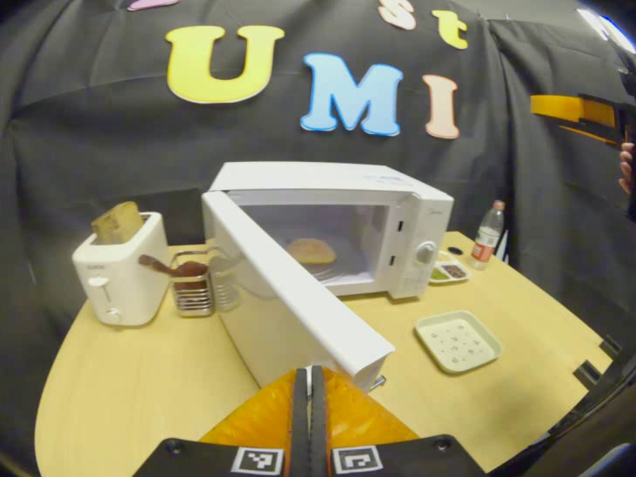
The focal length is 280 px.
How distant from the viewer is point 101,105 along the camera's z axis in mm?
508

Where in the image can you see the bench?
(141, 382)

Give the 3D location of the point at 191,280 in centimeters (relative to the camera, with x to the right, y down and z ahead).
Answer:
(-22.8, 8.6, 46.2)

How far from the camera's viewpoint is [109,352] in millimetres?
360

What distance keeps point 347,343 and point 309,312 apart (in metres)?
0.034

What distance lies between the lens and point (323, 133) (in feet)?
2.703

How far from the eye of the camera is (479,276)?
0.717m

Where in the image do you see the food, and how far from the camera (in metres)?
(310, 251), 0.648 metres

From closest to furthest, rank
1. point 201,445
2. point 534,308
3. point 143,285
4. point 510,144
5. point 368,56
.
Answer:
point 201,445 < point 143,285 < point 534,308 < point 368,56 < point 510,144

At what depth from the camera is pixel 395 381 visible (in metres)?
0.387

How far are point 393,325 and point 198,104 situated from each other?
2.618 ft

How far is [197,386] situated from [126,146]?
0.701 m

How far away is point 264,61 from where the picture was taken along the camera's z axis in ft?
2.141

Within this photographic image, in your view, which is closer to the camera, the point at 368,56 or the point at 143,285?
the point at 143,285

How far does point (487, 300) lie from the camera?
1.985 feet

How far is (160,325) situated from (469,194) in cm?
121.0

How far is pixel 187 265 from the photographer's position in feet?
1.557

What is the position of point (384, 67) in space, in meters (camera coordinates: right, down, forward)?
(0.234, -0.671, 0.772)

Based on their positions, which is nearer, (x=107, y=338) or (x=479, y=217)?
(x=107, y=338)
